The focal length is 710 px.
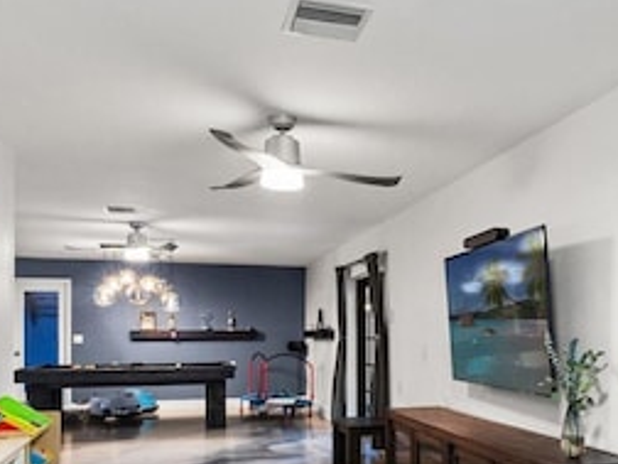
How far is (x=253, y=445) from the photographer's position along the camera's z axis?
25.3 feet

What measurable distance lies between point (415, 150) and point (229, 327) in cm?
782

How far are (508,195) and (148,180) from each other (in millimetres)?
2838

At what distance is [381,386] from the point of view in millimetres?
7421

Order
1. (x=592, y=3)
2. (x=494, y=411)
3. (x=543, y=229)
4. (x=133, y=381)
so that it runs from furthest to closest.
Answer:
(x=133, y=381) → (x=494, y=411) → (x=543, y=229) → (x=592, y=3)

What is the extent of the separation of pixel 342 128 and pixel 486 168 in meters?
1.32

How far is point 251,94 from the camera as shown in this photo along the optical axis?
378 centimetres

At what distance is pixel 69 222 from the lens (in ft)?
26.7

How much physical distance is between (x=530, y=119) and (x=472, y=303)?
4.30 ft

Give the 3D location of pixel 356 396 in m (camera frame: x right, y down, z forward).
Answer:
(0.63, 2.10, 8.80)

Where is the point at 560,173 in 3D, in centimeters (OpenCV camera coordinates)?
(146, -34, 396)

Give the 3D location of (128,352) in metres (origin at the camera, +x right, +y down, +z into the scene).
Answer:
(-2.78, 1.98, 11.80)

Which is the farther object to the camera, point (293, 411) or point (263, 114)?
point (293, 411)

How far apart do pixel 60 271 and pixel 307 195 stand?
676 cm

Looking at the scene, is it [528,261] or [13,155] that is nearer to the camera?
[528,261]

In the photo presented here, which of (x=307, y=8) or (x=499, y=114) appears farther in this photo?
(x=499, y=114)

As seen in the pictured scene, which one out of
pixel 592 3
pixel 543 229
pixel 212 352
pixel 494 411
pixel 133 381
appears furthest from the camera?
pixel 212 352

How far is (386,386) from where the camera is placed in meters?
7.30

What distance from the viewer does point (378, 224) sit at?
25.8 feet

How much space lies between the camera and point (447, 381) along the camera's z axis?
5670mm

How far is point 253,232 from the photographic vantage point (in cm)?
855

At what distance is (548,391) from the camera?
362 centimetres

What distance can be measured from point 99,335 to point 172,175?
6.80 meters
